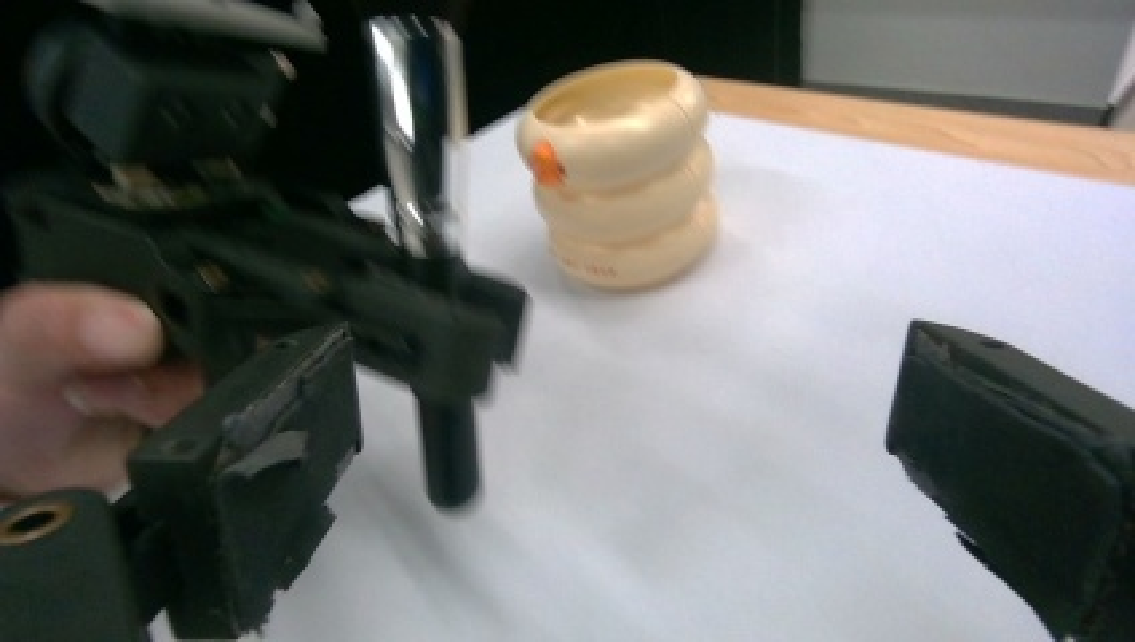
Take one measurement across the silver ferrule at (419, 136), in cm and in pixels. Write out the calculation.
Physical size ≈ 2.2 cm
Edge pixels: (382, 141), (467, 131)
Apparent size = √((467 - 382)² + (141 - 131)²) = 86 px
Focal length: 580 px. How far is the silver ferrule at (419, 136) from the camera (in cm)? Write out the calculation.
Distance from the camera = focal length × physical size / apparent size = 580 × 2.2 / 86 = 14.8 cm
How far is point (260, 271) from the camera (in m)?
0.14
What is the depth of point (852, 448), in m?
0.23
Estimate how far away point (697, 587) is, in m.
0.20
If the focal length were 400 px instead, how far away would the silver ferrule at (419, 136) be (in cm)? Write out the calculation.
Distance from the camera = focal length × physical size / apparent size = 400 × 2.2 / 86 = 10.2 cm
